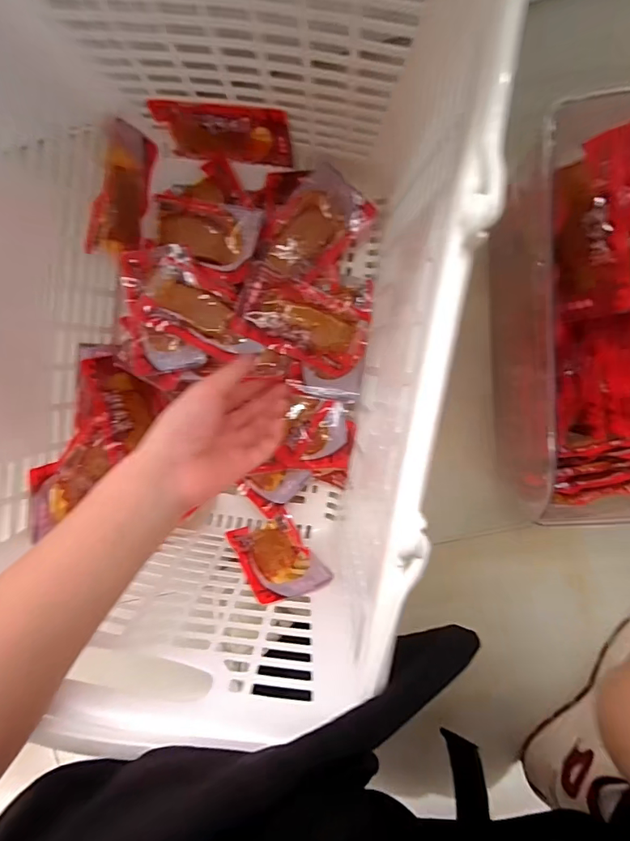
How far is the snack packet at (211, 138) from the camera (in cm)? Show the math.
Endpoints: (151, 116), (290, 130)
True span ≈ 11.9 cm
Span in pixels = √((290 − 151)² + (130 − 116)²) = 140 px
Focal length ≈ 460 px
Depth = focal length × true span / span in pixels = 460 × 11.9 / 140 = 39.1 cm
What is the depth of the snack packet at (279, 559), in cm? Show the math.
Endpoints: (264, 522), (299, 598)
True span ≈ 7.7 cm
Span in pixels = √((299 − 264)² + (598 − 522)²) = 84 px
Depth = focal length × true span / span in pixels = 460 × 7.7 / 84 = 42.2 cm
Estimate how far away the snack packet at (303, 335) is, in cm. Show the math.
Endpoints: (238, 328), (369, 328)
True span ≈ 12.0 cm
Span in pixels = 369 − 238 = 131 px
Depth = focal length × true span / span in pixels = 460 × 12.0 / 131 = 42.1 cm
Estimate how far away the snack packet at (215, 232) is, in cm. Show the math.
Endpoints: (156, 228), (256, 248)
True span ≈ 9.2 cm
Span in pixels = √((256 − 156)² + (248 − 228)²) = 102 px
Depth = focal length × true span / span in pixels = 460 × 9.2 / 102 = 41.5 cm
